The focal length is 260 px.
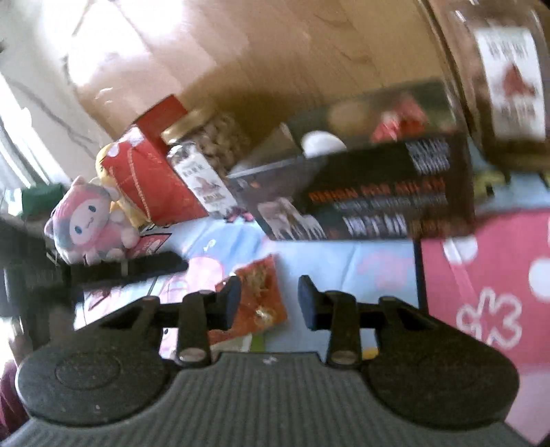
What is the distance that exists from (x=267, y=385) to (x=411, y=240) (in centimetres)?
14.2

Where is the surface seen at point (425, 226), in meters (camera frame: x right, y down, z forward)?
(0.094, 0.003, 0.134)

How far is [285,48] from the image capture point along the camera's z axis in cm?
27.6

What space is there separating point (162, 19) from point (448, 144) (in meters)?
0.430

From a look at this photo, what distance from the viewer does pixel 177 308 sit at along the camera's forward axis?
0.268ft

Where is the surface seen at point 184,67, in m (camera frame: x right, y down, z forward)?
(-0.142, -0.257, 0.353)

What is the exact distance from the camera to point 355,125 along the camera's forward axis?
23.7 cm

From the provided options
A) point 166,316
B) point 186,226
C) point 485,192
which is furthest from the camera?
point 186,226

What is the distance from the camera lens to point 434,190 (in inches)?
4.57

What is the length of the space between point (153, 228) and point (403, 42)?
1.672 feet

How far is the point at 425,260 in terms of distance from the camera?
0.136m

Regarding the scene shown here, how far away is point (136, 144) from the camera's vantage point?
33.3cm

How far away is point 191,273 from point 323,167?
0.628 ft

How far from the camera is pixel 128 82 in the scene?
421 millimetres

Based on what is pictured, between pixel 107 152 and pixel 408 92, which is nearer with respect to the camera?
pixel 408 92

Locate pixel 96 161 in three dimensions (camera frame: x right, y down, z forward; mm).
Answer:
(-393, -136, 471)

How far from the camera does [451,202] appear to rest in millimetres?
115

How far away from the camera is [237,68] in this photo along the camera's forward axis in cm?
32.4

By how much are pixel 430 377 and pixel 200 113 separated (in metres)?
0.329

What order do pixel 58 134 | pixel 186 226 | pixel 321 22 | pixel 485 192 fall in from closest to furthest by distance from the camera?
pixel 485 192 < pixel 321 22 < pixel 186 226 < pixel 58 134

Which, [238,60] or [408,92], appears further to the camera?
[238,60]

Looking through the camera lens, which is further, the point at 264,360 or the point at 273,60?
the point at 273,60

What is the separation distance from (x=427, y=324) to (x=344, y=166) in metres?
0.100
